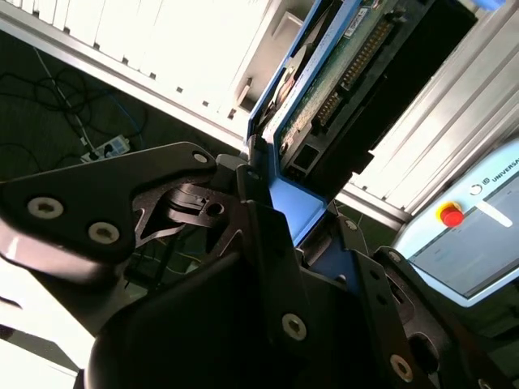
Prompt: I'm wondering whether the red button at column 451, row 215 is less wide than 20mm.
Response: no

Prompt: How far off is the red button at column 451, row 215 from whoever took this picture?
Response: around 470mm

